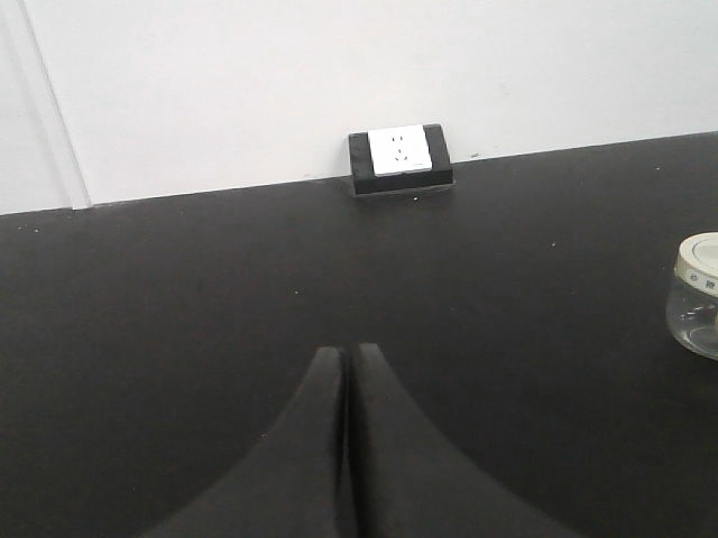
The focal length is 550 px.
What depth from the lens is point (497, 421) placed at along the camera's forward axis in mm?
403

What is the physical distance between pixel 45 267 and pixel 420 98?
22.62 inches

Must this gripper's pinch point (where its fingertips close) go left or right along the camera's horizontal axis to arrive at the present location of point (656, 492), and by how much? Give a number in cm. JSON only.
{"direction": "right", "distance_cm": 19.0}

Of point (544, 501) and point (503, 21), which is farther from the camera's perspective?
point (503, 21)

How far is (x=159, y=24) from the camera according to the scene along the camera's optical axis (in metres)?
0.781

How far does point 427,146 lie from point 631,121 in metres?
0.342

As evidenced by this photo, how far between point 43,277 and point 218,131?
325mm

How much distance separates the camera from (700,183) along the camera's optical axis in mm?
733

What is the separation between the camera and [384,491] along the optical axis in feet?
0.219

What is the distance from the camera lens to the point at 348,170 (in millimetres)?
896

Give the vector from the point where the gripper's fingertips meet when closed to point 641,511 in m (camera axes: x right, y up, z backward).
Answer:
(0.175, -0.130, -0.210)

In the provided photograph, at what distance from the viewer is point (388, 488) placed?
67mm

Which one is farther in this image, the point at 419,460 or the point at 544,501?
the point at 544,501

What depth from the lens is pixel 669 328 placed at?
1.502ft

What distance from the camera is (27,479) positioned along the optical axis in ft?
1.311

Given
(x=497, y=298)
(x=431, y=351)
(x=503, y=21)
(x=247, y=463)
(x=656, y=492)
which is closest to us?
(x=247, y=463)

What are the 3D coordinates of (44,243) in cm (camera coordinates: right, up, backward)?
(-41.6, -0.1, -76.9)

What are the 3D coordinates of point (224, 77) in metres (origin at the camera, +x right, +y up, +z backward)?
(-0.178, 0.244, -0.818)

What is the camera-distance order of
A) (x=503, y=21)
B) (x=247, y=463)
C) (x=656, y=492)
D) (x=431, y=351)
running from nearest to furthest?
(x=247, y=463)
(x=656, y=492)
(x=431, y=351)
(x=503, y=21)

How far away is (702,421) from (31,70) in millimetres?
883

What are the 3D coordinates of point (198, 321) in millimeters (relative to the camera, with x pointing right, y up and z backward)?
(-150, -79, -560)

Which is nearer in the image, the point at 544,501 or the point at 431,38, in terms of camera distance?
the point at 544,501

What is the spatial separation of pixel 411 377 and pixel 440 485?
1.303ft

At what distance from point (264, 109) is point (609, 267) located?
531mm

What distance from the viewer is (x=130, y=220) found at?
0.816 meters

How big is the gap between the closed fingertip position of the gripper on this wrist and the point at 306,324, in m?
0.420

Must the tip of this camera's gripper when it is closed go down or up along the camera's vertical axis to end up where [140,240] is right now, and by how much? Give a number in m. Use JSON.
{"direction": "up", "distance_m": 0.034}
